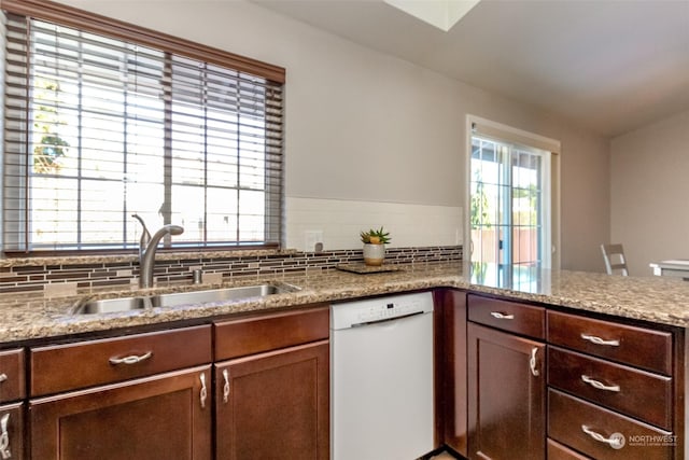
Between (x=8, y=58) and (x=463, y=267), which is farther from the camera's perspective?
(x=463, y=267)

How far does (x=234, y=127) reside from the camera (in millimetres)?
1794

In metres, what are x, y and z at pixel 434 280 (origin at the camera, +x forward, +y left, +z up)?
(1.60, -0.43, -0.24)

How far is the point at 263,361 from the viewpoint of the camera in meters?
1.20

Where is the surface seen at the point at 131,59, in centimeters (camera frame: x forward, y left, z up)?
(153, 96, 77)

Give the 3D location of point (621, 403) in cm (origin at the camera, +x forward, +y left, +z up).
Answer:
(106, -87, -54)

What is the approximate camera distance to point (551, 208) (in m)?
3.57

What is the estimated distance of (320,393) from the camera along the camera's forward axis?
1.33m

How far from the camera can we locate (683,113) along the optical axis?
12.8ft

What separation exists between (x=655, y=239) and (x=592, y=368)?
4253 mm

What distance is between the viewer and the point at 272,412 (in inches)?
47.9

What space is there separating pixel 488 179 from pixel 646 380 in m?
2.33

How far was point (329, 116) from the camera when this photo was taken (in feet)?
6.82

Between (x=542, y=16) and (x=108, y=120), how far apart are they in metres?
2.48

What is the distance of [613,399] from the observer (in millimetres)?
1076

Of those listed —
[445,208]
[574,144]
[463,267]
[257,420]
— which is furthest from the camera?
[574,144]

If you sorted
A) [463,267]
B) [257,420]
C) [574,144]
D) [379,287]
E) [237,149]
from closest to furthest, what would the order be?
[257,420] < [379,287] < [237,149] < [463,267] < [574,144]

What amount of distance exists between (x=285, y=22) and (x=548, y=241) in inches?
127

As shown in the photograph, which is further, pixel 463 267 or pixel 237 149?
pixel 463 267

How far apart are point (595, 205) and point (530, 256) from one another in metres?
1.51

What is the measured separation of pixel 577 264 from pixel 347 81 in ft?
11.4

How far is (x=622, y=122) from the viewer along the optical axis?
3934mm
